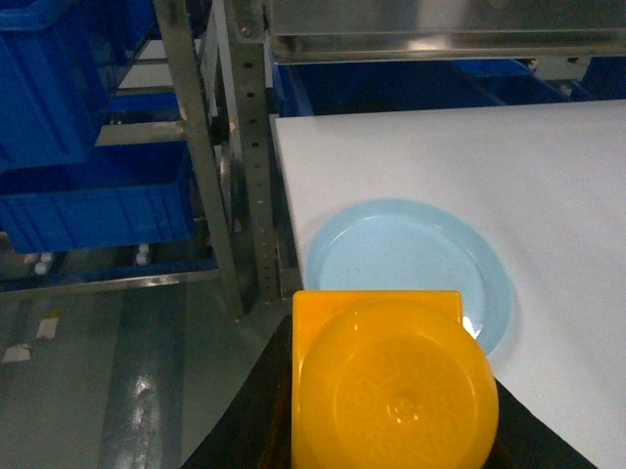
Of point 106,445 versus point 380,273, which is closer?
point 380,273

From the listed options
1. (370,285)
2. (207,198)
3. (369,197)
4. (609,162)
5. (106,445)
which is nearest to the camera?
(370,285)

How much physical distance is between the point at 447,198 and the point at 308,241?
16.7 centimetres

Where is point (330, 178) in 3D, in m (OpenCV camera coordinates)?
(0.013, -0.073, 0.446)

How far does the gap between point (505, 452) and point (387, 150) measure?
450 millimetres

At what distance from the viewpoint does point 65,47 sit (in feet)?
1.433

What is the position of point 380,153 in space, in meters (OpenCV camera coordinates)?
(0.075, -0.108, 0.478)

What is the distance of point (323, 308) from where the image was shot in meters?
0.074

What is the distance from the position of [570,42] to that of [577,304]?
34.2 cm

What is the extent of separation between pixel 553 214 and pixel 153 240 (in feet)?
2.803

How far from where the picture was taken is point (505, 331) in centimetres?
32.3

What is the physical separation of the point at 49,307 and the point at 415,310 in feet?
4.402

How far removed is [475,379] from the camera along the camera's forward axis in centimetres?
6.3

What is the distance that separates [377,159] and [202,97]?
302 millimetres

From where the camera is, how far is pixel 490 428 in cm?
6.2

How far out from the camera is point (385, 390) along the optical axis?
0.062 metres

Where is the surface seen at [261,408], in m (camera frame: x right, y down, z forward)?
(-0.010, 0.028, 0.066)

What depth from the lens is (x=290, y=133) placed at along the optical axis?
0.494m

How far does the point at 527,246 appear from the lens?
396 mm

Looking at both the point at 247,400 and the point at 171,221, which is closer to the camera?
the point at 247,400

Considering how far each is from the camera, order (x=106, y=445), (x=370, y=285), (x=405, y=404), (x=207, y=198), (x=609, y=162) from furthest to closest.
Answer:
1. (x=106, y=445)
2. (x=207, y=198)
3. (x=609, y=162)
4. (x=370, y=285)
5. (x=405, y=404)

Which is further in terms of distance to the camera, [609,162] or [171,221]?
[171,221]

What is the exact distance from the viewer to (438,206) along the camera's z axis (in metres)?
0.425
